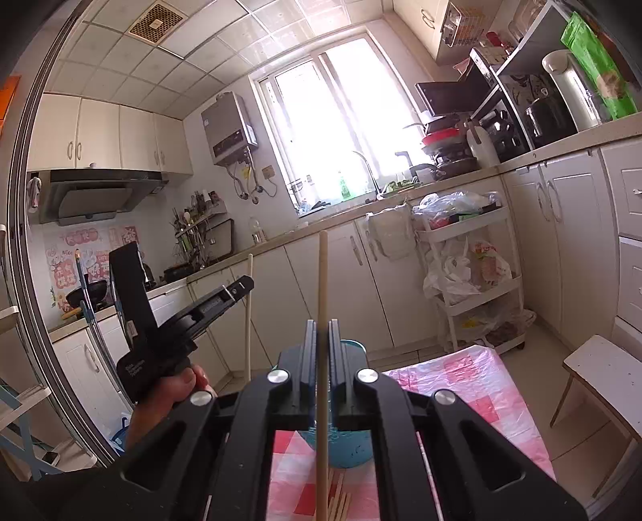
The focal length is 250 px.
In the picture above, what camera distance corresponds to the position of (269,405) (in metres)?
0.067

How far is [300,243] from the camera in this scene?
1188 mm

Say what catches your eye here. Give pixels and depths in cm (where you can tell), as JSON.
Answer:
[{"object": "white trolley", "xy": [474, 273], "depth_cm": 88.0}, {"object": "teal holder", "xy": [353, 449], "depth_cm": 25.0}, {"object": "pink checked tablecloth", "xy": [474, 385], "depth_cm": 31.1}, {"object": "white stool", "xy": [602, 369]}]

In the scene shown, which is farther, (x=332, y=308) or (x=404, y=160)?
(x=404, y=160)

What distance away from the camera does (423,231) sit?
2.691 ft

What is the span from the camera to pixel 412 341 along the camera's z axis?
3.768ft

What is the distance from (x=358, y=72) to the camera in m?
1.456

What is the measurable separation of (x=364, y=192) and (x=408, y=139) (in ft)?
1.596

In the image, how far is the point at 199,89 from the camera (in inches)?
58.97

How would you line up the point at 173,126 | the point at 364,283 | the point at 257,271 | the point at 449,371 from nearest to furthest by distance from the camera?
the point at 449,371
the point at 364,283
the point at 257,271
the point at 173,126

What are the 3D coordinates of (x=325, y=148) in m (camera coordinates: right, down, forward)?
(0.021, -0.871, 1.657)

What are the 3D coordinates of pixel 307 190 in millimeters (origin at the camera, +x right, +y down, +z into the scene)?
(-107, -569, 1741)

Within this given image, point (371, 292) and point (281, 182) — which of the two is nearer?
point (371, 292)

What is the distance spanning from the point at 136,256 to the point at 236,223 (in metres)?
1.786

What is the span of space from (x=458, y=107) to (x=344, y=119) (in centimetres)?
83.3

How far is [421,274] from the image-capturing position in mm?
1054

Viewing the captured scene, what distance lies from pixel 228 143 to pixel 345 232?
118.2cm

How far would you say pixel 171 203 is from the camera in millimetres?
1864
